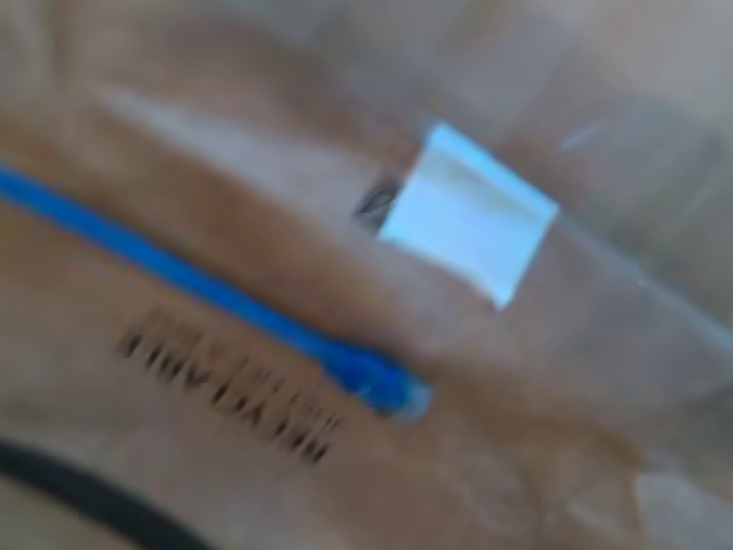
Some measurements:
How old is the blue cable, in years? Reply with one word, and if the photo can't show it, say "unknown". Unknown
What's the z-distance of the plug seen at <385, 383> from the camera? Approx. 0.364 m.
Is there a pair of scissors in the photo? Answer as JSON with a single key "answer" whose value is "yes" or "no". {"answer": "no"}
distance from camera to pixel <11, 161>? Approx. 0.345 m.
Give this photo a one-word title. Cable
